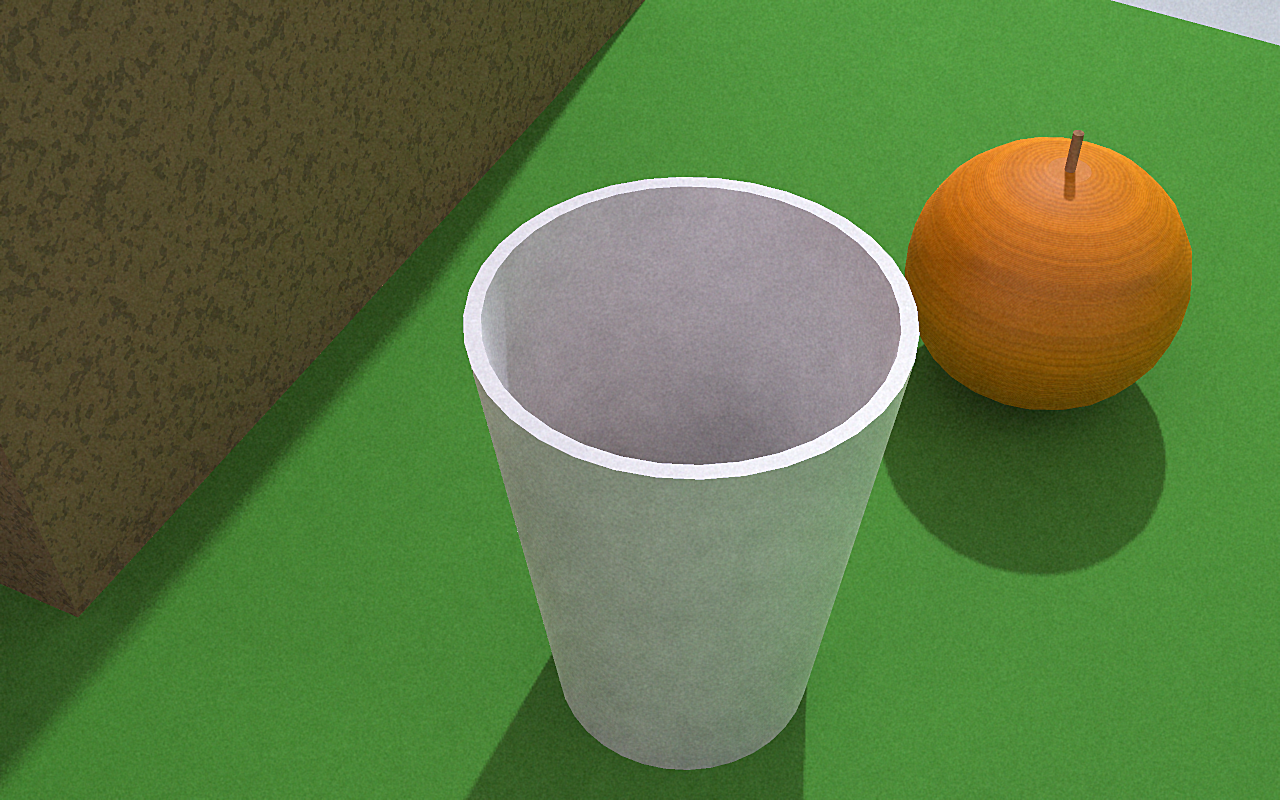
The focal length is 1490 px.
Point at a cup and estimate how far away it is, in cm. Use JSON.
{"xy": [692, 377], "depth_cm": 30.5}
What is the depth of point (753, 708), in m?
0.290
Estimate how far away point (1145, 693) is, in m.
0.317
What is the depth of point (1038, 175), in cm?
34.4
